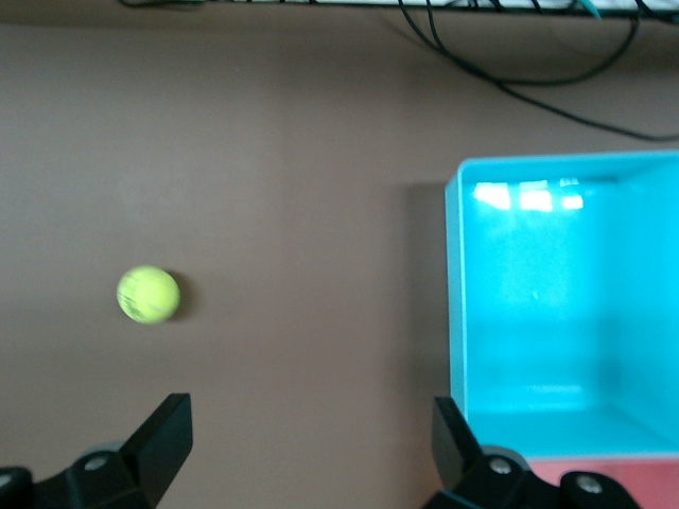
Query: Work out how far the ball at pixel (149,294) is from the camera's viewpoint.
(A) 46.7 centimetres (B) 120.2 centimetres (C) 75.0 centimetres
Result: A
Query: Tell me the distance from the viewpoint to point (459,84).
(A) 96.3 centimetres (B) 52.3 centimetres (C) 28.4 centimetres
Result: B
Query: camera to point (271,145) distance pls
(A) 34.0 centimetres (B) 53.0 centimetres (C) 14.0 centimetres (D) 21.9 centimetres
Result: B
Query: What's the camera's distance to point (402,245)?
(A) 53.3 centimetres (B) 35.5 centimetres
Result: A
Query: What is the true 3D distance from the ball at pixel (149,294) to point (538,259)?
(A) 48.2 centimetres (B) 77.8 centimetres
Result: A
Query: Checking: how far is point (69,356) from my camera right now?
(A) 13.7 centimetres (B) 27.4 centimetres (C) 108.9 centimetres (D) 54.6 centimetres
Result: D
